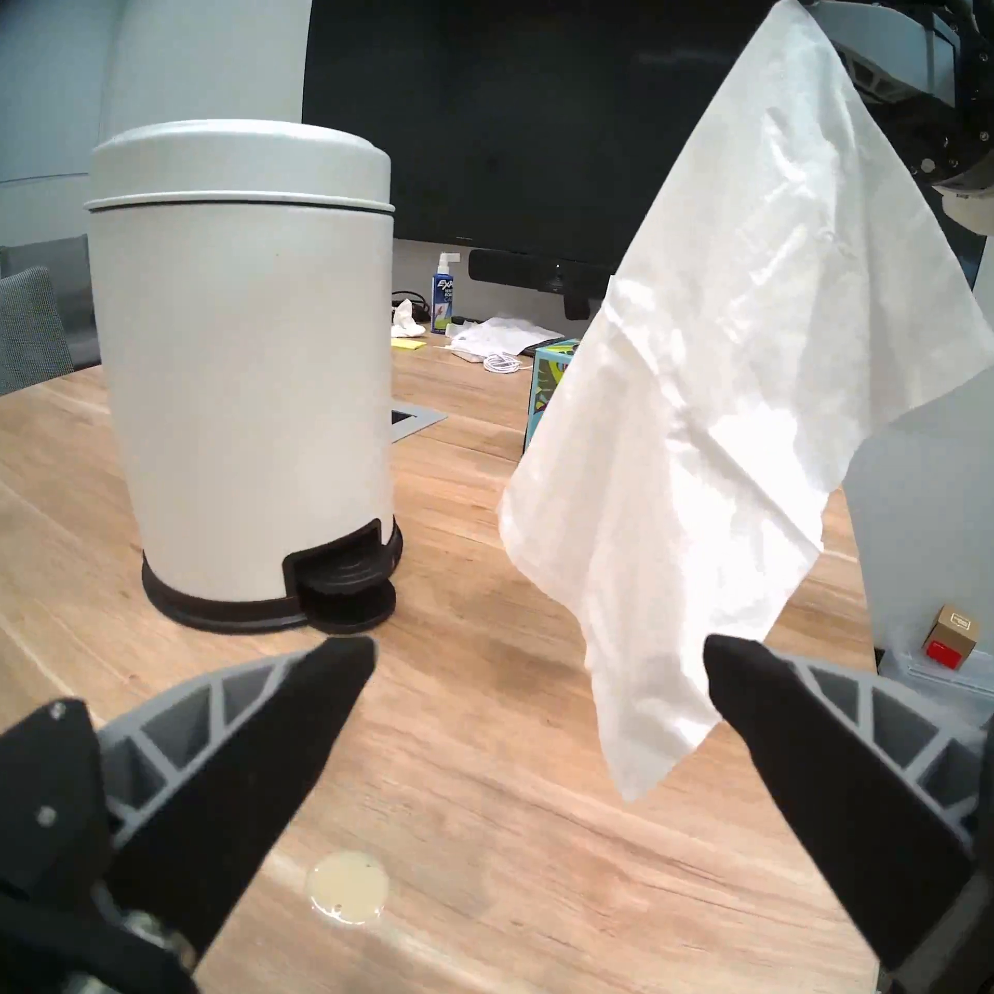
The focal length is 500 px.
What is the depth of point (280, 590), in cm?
28.9
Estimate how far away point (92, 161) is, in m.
0.179
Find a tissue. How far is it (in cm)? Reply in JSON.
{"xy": [730, 371], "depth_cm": 14.1}
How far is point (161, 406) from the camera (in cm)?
22.8
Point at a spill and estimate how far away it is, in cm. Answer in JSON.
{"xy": [346, 886], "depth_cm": 17.9}
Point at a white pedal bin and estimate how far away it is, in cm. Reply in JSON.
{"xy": [244, 371], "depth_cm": 22.7}
